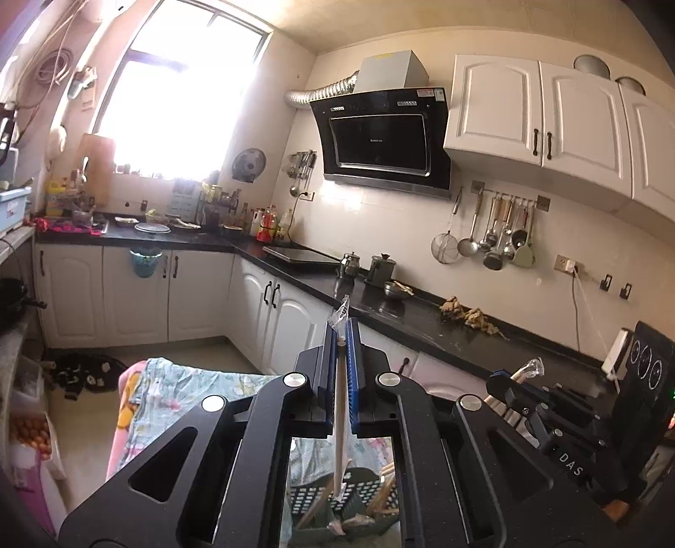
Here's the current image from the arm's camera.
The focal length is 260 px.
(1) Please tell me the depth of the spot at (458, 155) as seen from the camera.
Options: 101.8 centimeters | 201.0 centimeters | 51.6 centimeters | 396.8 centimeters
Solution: 101.8 centimeters
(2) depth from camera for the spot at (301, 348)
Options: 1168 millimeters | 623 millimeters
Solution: 1168 millimeters
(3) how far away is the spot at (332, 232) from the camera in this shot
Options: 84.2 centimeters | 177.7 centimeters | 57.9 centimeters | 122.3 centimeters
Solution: 177.7 centimeters
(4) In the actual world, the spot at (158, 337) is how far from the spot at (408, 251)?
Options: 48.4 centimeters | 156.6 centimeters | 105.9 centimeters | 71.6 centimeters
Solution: 156.6 centimeters
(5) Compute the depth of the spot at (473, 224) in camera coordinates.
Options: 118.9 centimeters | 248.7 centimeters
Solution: 118.9 centimeters
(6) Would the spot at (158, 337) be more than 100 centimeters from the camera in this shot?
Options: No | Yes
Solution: Yes
